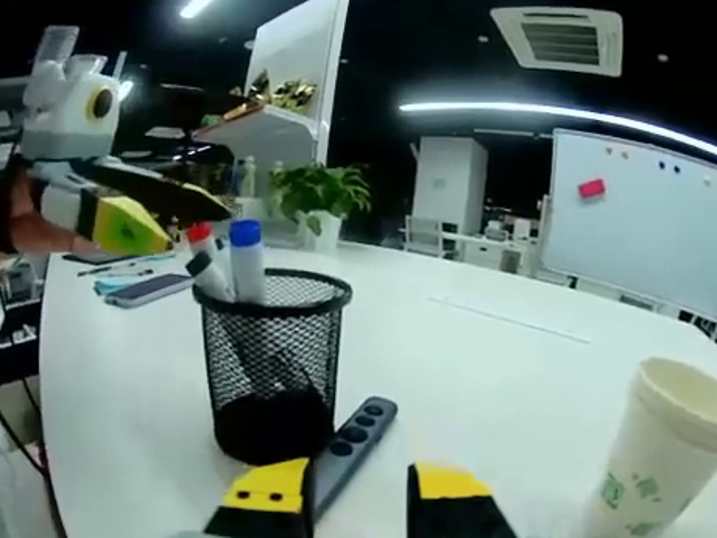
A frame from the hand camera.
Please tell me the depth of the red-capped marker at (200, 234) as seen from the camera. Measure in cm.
around 15.9 cm

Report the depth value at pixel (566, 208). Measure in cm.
around 110.0 cm

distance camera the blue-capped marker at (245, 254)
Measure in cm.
around 13.0 cm

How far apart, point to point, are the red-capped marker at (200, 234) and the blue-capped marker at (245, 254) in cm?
around 4.8 cm

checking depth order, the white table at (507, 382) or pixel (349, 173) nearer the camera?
the white table at (507, 382)

